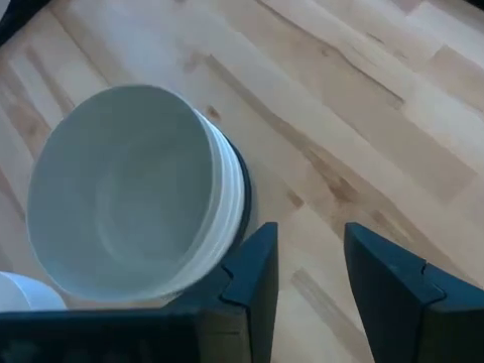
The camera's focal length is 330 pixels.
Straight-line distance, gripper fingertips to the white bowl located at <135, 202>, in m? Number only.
0.249
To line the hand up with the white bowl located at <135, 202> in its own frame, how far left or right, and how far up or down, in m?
left by 0.154 and down by 0.071
